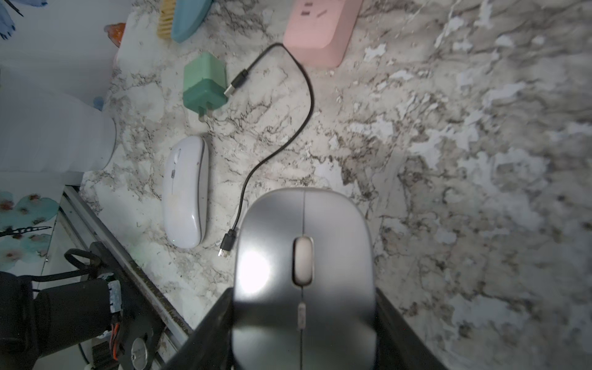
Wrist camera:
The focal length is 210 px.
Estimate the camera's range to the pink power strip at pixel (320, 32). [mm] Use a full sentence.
The z-distance from the camera to the pink power strip at pixel (320, 32) is 146 mm.
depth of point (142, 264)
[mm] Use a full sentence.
Point (142, 264) lies at roughly 265 mm from the camera.
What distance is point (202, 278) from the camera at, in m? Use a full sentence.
The depth of point (202, 278) is 0.211 m.
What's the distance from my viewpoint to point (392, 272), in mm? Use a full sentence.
From where the picture was taken, point (392, 272) is about 132 mm away.
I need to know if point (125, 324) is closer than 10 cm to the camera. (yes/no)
no
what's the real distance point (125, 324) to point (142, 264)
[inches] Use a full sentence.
A straight line from point (125, 324) to point (142, 264) would be 2.4 in long.
